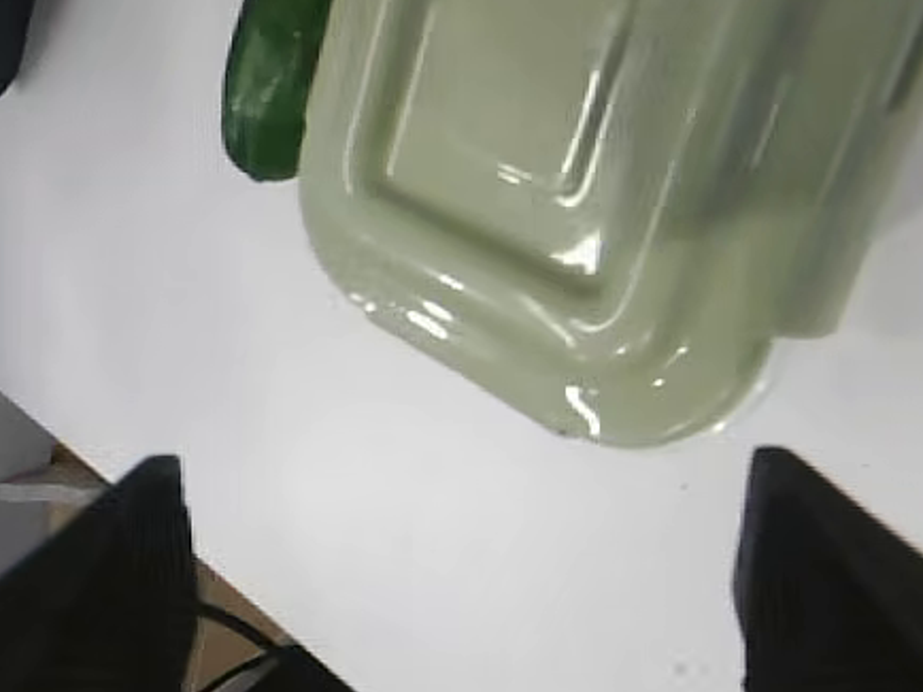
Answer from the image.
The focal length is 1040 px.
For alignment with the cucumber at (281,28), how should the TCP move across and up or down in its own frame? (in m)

It's 0.037 m left and 0.032 m up in the gripper's frame.

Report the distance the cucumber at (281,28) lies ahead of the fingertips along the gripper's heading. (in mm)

About 142 mm along the axis.

